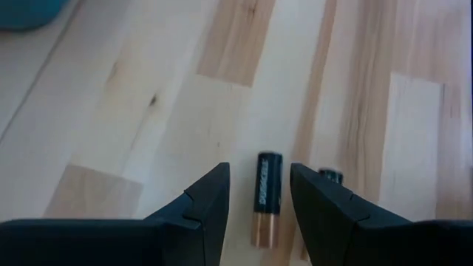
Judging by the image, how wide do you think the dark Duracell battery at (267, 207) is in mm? I'd say 13 mm.
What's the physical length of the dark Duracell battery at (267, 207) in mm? Roughly 48 mm.
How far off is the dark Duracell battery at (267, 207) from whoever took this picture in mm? Estimated at 120 mm.
